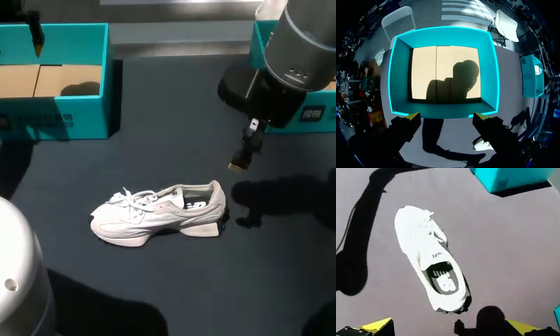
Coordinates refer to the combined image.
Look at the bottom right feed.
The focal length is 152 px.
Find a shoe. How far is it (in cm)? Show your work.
Position in the image: (428, 258)
Endpoints: (414, 269), (449, 250)
Span in pixels = sqrt((449 - 414)^2 + (269 - 250)^2) = 40 px
Actual span ≈ 7.8 cm
Depth = focal length * actual span / span in pixels = 152 * 7.8 / 40 = 29.6 cm
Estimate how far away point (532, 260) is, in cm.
38.7
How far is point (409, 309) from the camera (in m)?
0.357
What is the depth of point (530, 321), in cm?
34.5
